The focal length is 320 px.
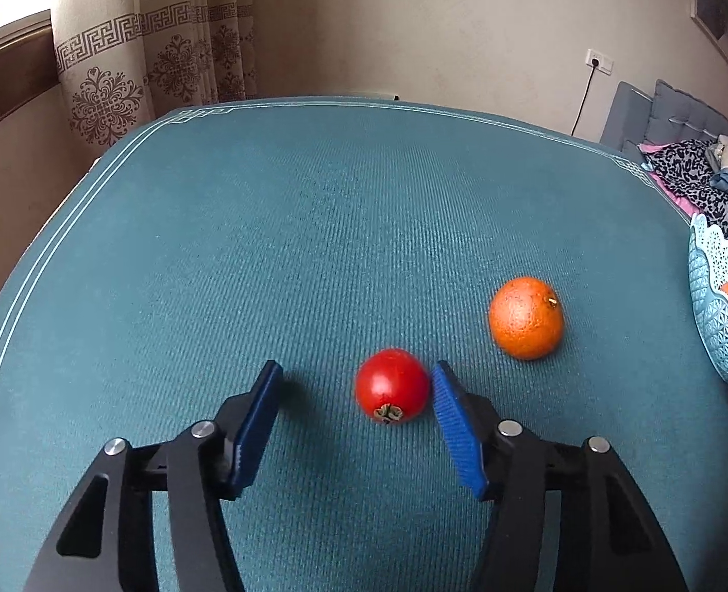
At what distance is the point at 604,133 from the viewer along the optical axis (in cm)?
114.4

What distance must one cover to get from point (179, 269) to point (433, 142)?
9.85 inches

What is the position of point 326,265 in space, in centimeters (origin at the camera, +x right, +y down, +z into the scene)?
(-2.0, -1.6, 16.8)

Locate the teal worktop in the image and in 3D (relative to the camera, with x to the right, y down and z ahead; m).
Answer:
(306,239), at (-0.033, -0.032, 0.179)

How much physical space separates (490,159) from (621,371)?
0.728 feet

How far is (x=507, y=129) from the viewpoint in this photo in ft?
1.112

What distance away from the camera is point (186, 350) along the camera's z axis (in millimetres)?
130

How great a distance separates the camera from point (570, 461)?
0.212 feet

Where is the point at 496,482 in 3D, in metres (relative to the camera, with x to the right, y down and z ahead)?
(0.032, 0.045, 0.062)

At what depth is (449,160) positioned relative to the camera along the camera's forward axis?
257mm

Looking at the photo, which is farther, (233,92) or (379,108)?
(233,92)

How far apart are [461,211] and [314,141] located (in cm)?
14.5

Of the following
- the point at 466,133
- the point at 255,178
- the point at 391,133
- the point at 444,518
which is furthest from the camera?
the point at 466,133

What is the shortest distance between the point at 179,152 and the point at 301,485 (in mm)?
285

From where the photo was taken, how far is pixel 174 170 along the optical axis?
21.6 centimetres

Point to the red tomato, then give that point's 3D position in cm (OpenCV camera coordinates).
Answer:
(392, 386), at (1.0, 3.2, 11.0)

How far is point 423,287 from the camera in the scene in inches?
6.52

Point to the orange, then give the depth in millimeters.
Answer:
[526,316], 127 millimeters

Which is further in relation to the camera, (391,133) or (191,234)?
(391,133)

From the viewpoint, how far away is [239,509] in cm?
9.4
